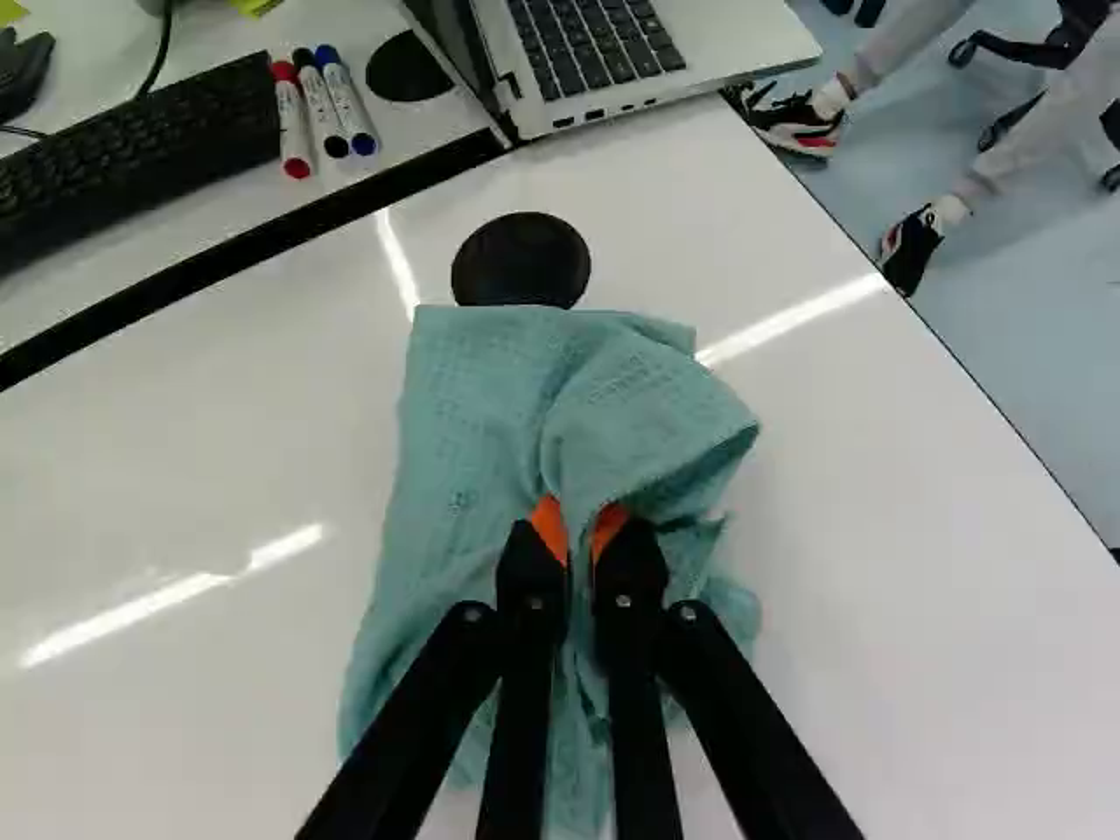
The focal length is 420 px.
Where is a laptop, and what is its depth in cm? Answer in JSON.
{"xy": [604, 53], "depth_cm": 29.8}
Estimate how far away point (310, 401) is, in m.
0.250
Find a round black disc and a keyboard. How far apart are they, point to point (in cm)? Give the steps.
Round black disc: at (522, 261), depth ~ 27.0 cm
Keyboard: at (142, 156), depth ~ 28.9 cm
Gap in the image plane ~ 29.2 cm
Depth gap = 28.9 - 27.0 = 1.9 cm
Straight-line distance = sqrt(gap in the image plane**2 + depth gap**2) = sqrt(29.2**2 + 1.9**2) = 29.3 cm
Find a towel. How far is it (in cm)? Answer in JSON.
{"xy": [475, 440], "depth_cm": 19.0}
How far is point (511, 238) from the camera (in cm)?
27.5
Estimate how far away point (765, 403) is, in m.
0.229
